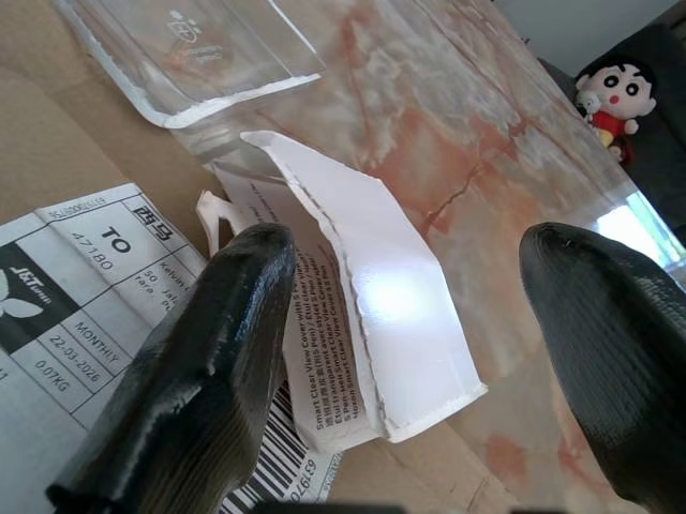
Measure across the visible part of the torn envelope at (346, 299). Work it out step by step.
Physical size ≈ 9.9 cm
Opposite edges: (269, 131), (409, 436)
Size in pixels = √((409 - 269)² + (436 - 131)²) = 336 px
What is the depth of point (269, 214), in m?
0.131
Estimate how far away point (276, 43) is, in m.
0.207
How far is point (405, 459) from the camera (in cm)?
12.8
